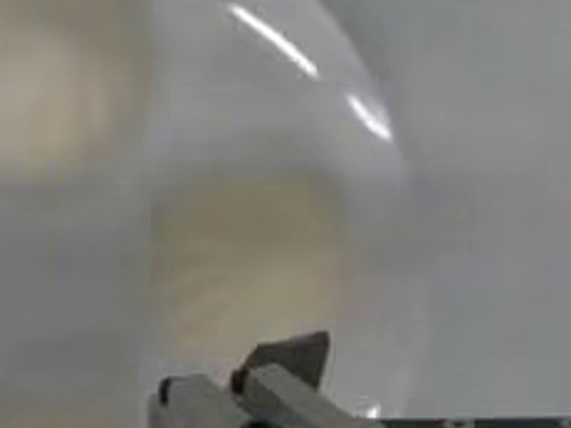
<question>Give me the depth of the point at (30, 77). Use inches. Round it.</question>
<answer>approximately 13 in</answer>
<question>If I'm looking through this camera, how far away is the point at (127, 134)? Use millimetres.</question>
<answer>approximately 341 mm</answer>
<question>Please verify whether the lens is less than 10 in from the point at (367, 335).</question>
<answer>no</answer>
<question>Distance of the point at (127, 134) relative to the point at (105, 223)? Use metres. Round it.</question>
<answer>approximately 0.04 m</answer>
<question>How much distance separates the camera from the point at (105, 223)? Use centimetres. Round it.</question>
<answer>approximately 33 cm</answer>
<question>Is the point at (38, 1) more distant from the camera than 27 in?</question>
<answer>no</answer>
